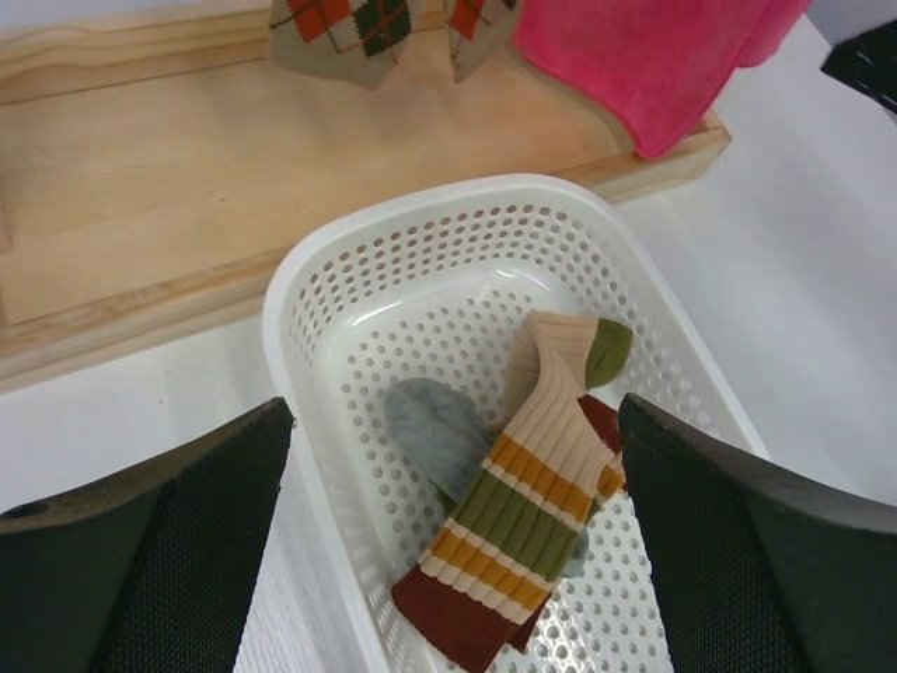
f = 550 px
How far does the hand need to go straight ahead to be even with the argyle sock near (353, 41)? Report lengths in m.
Around 0.247 meters to go.

Forward gap along the gripper's pointing direction between gripper tips and the white basket near (418, 286)? Report lengths in m.
Roughly 0.203 meters ahead of the tips.

how far sideways is the argyle sock near (353, 41) from the tool tip
Report lengths in m.
0.056 meters left or so.

Identify whether the white basket near (418, 286) is left or right of the gripper in the image.
left

